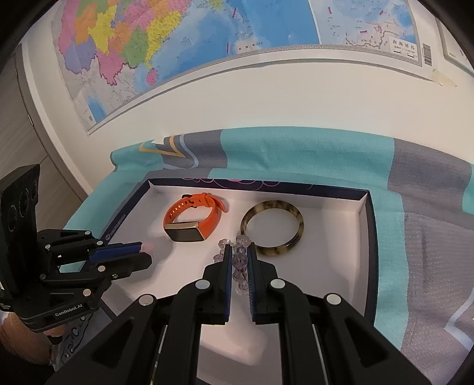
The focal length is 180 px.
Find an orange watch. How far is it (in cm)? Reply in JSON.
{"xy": [180, 232], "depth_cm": 17.9}
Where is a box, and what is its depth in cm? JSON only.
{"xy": [334, 257], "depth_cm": 13.6}
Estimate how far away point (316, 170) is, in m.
0.23
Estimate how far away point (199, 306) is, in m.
0.07
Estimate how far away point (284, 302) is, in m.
0.07
